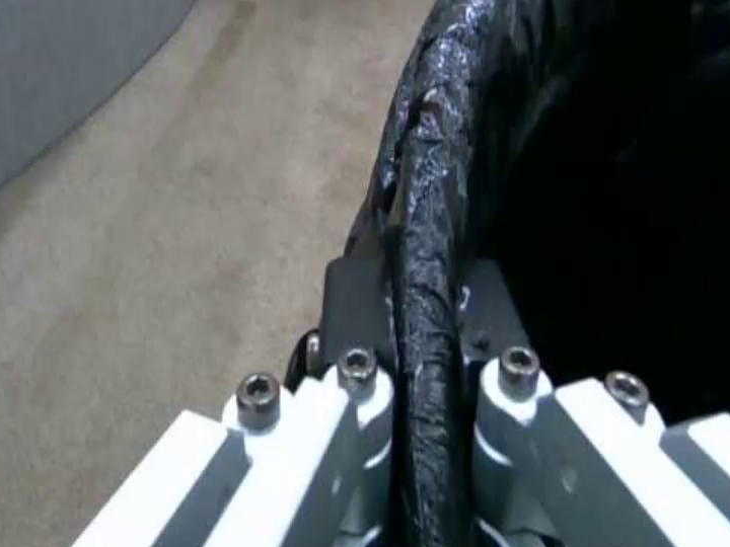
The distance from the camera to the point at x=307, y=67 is 0.98 m.
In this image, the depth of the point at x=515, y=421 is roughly 0.08 m.
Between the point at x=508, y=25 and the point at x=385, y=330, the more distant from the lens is the point at x=508, y=25.
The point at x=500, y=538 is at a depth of 0.09 m.
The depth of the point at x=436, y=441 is 0.09 m.
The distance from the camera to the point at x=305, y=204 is 0.75 m.
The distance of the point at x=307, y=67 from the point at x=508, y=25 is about 0.90 m.
